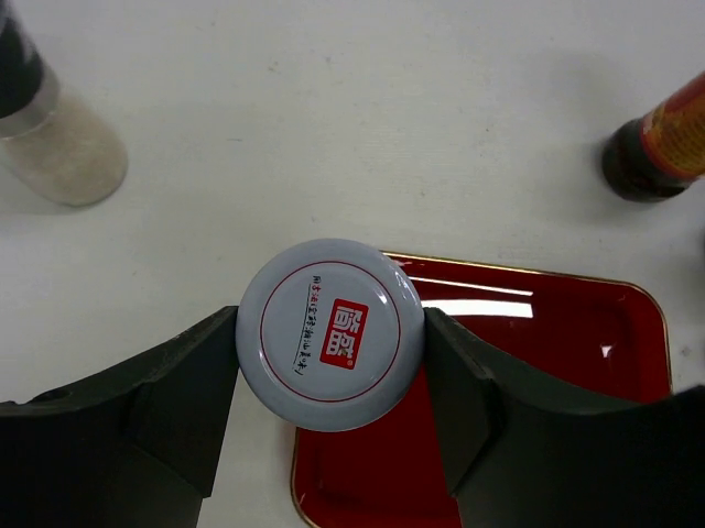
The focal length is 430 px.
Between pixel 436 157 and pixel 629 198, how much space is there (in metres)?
0.153

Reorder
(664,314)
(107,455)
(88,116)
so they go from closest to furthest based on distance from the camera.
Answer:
(107,455)
(88,116)
(664,314)

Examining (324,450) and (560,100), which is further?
(560,100)

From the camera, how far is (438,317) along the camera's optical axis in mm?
130

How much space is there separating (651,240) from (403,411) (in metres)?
0.233

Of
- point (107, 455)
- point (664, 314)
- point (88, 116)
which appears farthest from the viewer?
point (664, 314)

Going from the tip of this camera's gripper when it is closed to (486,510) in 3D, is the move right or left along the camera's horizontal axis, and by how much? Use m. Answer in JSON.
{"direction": "right", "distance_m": 0.032}

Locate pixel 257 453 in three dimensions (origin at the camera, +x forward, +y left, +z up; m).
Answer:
(0.258, 0.053, -0.111)

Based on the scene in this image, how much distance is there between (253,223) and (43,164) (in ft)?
0.404

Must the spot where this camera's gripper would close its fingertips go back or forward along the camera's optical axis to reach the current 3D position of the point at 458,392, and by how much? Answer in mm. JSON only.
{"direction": "back", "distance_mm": 51}

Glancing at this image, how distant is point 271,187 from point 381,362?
196 millimetres

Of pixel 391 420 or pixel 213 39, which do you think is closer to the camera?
pixel 391 420

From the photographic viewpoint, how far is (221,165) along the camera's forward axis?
300 mm

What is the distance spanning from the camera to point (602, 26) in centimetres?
37.0

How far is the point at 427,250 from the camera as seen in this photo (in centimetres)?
30.2

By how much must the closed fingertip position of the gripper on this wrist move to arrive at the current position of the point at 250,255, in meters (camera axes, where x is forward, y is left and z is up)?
(0.138, 0.058, 0.026)

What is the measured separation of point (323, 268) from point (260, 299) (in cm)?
2.3

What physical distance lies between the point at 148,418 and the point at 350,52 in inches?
12.82

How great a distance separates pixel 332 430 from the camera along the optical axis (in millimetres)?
134

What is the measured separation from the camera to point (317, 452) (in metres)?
0.259

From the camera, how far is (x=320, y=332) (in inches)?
5.42

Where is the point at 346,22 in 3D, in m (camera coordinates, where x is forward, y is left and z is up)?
(0.341, -0.002, 0.199)

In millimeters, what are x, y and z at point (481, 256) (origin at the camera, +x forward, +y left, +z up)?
(306, -98, 10)

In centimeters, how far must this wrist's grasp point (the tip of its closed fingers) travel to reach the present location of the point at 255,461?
15.4

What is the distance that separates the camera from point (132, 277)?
0.903 feet

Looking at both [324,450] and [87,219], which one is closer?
[324,450]

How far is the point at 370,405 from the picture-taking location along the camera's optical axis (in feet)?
0.442
